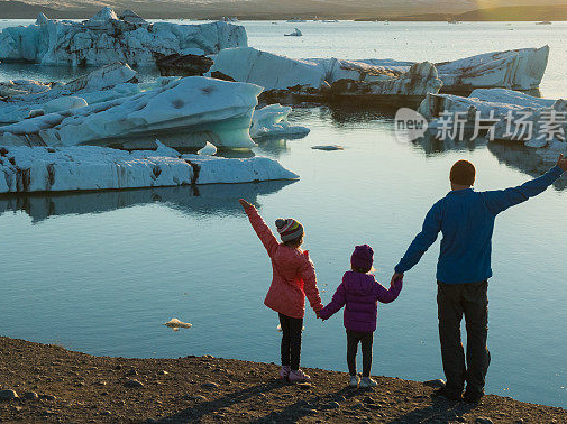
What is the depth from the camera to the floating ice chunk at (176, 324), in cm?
772.7
